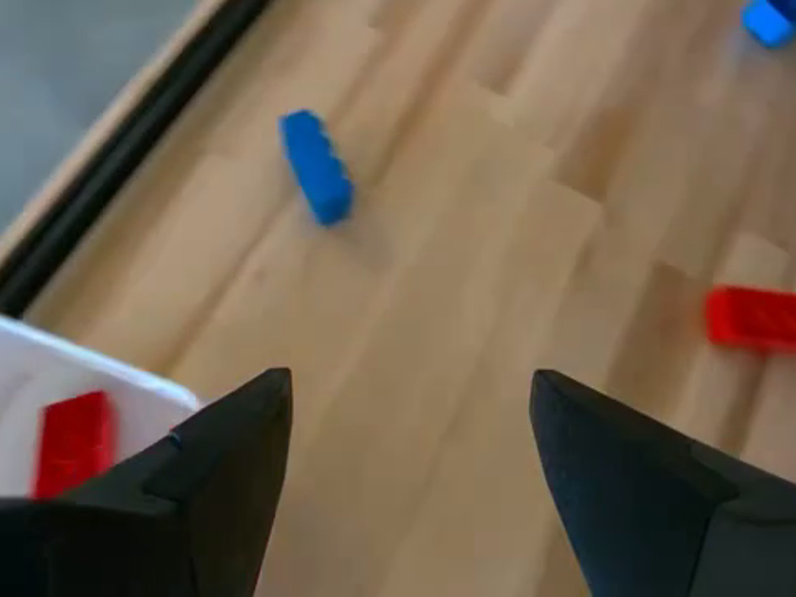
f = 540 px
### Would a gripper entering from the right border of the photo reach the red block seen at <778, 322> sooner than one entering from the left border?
yes

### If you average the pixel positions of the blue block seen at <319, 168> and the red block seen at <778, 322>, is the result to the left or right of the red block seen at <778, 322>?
left

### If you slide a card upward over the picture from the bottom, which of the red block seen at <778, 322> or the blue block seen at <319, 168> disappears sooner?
the red block

